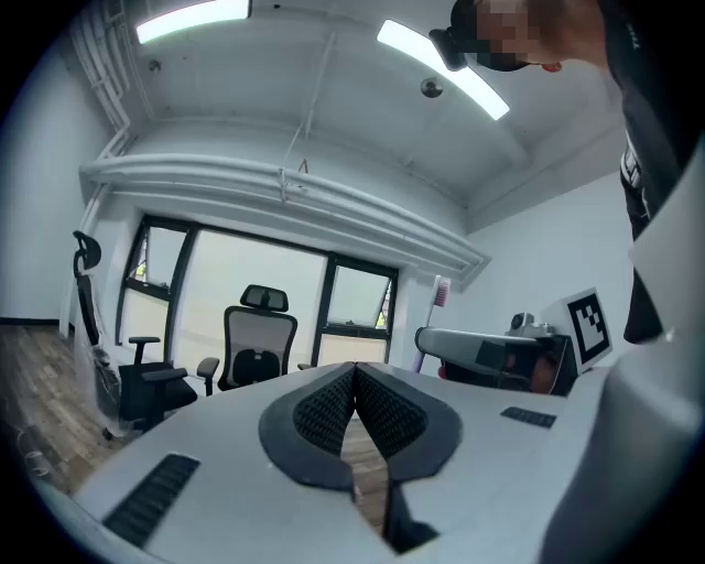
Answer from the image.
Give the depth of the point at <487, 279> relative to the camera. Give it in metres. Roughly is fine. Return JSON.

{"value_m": 1.95}

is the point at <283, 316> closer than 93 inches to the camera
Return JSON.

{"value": true}

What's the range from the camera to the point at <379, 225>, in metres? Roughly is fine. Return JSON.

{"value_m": 1.69}

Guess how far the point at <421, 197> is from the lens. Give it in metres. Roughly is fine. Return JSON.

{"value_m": 2.15}

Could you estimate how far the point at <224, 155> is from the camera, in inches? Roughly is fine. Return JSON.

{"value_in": 51}

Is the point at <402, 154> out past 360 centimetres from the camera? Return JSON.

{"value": false}

